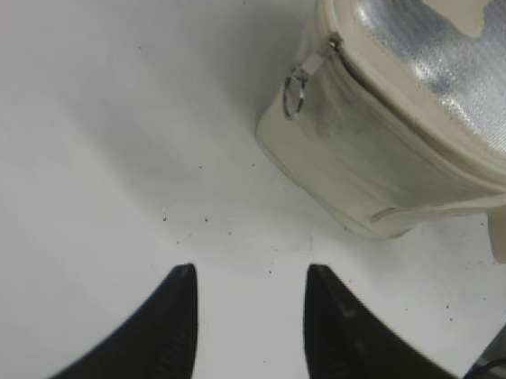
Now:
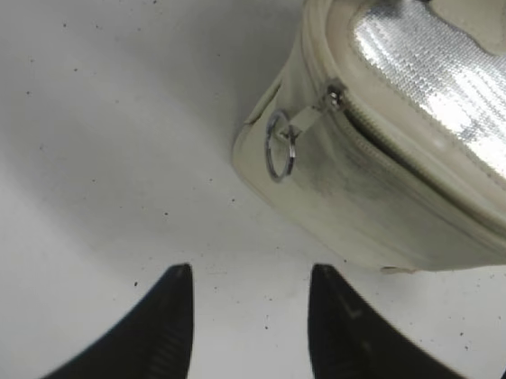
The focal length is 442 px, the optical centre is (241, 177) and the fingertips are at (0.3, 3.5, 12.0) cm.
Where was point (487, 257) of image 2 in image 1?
[449, 186]
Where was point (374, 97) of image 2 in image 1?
[365, 52]
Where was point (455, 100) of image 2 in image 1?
[431, 64]
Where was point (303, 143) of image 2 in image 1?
[310, 90]
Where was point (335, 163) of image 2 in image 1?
[332, 104]
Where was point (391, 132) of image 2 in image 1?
[373, 75]
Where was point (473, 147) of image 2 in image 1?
[440, 97]
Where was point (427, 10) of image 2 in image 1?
out of view
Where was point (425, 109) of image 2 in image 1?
[405, 67]
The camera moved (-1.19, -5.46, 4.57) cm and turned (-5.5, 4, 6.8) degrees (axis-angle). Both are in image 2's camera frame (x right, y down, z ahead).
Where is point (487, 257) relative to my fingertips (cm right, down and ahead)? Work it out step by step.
Same point in image 1: (449, 186)
Lens distortion: small
Corrected for the turn = (449, 186) rotated by (5.5, -4, -6.8) degrees = (411, 122)
Disparity in y = 122 − 257 = -135 px
Pixels from centre = 122 − 177 = -55 px
Depth = (focal length × move down − pixels from centre × move ahead) / disparity = (442 × (-5.46) − (-55) × 4.57) / (-135) = (-2413.32 − (-251.35)) / (-135) = -2161.97 / (-135) = 16.0 cm
Right of the camera = (x − centre x) × depth / focal length = (487 − 241) × 16.0 / 442 = 8.9 cm
Down from the camera = (y − centre y) × depth / focal length = (257 − 177) × 16.0 / 442 = 2.9 cm
Offset = (right, down, depth) − fingertips = (8.9, 2.9, 16.0) − (0.3, 3.5, 12.0) = (8.6, -0.6, 4.0) cm
Between the fingers? no
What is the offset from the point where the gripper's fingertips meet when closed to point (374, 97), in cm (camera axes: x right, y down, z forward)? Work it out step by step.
Same point in image 1: (365, 52)
Lens distortion: small
Corrected for the turn = (365, 52) rotated by (5.5, -4, -6.8) degrees = (318, -5)
Disparity in y = -5 − 97 = -102 px
Pixels from centre = -5 − 177 = -182 px
Depth = (focal length × move down − pixels from centre × move ahead) / disparity = (442 × (-5.46) − (-182) × 4.57) / (-102) = (-2413.32 − (-831.74)) / (-102) = -1581.58 / (-102) = 15.5 cm
Right of the camera = (x − centre x) × depth / focal length = (374 − 241) × 15.5 / 442 = 4.7 cm
Down from the camera = (y − centre y) × depth / focal length = (97 − 177) × 15.5 / 442 = -2.8 cm
Offset = (right, down, depth) − fingertips = (4.7, -2.8, 15.5) − (0.3, 3.5, 12.0) = (4.4, -6.3, 3.5) cm
Between the fingers? no
